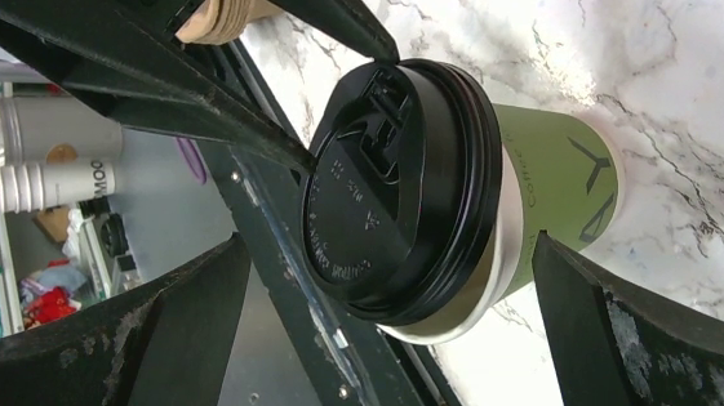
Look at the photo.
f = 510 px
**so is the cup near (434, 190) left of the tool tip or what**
Nope.

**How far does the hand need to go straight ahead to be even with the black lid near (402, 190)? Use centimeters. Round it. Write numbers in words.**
One centimetre.

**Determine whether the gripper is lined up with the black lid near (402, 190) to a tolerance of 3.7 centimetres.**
Yep.

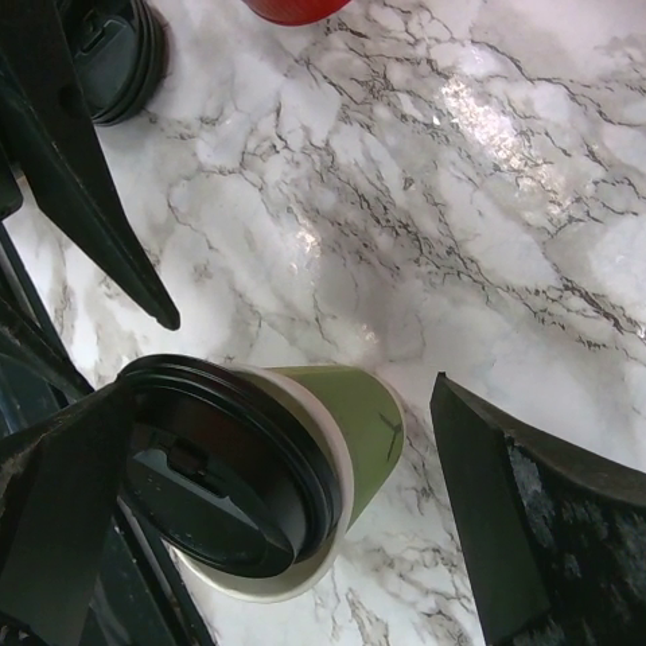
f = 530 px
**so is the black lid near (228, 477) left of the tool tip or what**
Yep.

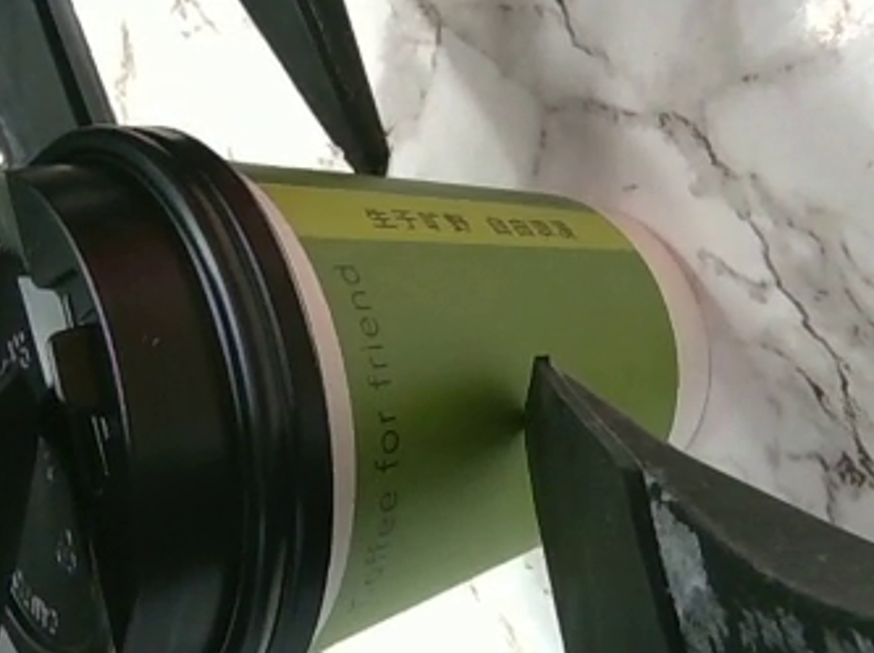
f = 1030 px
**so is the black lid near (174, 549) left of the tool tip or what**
Yep.

